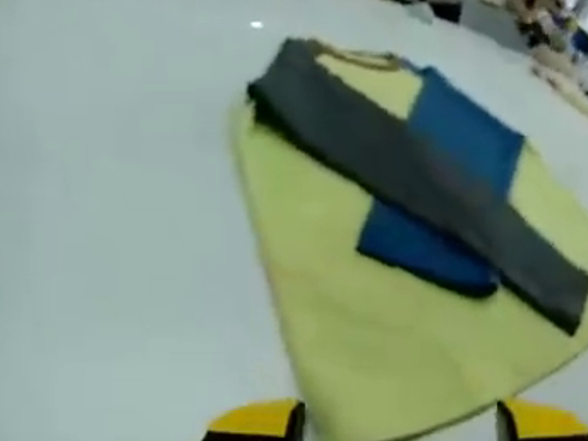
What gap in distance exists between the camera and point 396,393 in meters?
0.144

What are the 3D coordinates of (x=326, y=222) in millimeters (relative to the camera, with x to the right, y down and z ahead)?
(19, 1, 208)

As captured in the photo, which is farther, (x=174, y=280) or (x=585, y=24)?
(x=585, y=24)

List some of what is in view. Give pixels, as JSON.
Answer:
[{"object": "broad white table", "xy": [28, 263]}]

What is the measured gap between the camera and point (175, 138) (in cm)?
23.9

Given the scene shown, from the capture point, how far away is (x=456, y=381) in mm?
152

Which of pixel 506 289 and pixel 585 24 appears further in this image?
pixel 585 24

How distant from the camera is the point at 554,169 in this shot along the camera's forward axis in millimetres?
384

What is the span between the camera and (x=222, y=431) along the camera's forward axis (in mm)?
88

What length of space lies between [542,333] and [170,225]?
230 mm

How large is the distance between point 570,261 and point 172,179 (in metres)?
0.306

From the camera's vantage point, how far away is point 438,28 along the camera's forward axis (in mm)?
884

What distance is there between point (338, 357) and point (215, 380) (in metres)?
0.055

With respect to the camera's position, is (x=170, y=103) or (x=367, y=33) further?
(x=367, y=33)

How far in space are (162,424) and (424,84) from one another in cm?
45.2

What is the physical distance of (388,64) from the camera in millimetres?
446

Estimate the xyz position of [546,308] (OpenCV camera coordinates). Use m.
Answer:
(0.161, 0.057, 0.191)

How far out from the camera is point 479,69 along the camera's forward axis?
0.648 metres
